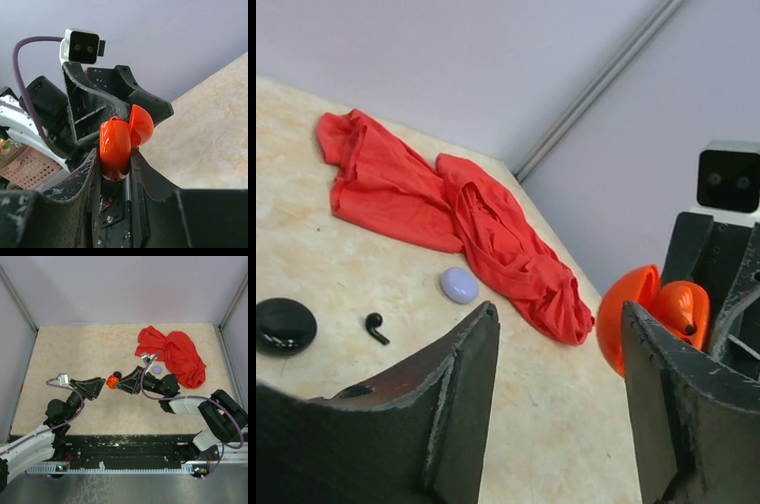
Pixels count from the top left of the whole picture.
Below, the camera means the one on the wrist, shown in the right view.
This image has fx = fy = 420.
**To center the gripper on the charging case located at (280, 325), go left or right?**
Left

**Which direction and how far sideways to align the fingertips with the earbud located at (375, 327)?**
Left 171 millimeters

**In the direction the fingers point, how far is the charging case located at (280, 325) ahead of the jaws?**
Around 77 millimeters

